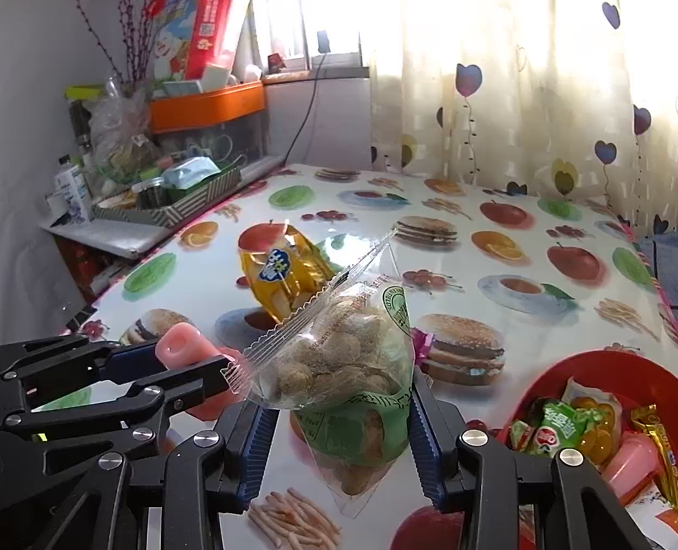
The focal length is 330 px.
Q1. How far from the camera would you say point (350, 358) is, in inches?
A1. 3.7 in

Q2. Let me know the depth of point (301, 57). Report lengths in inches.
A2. 27.6 in

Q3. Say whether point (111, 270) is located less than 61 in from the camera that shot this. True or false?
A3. True

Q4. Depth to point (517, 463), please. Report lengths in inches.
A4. 2.6 in

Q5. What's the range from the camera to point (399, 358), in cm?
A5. 10.1 cm

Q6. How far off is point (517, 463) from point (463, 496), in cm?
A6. 1.7 cm

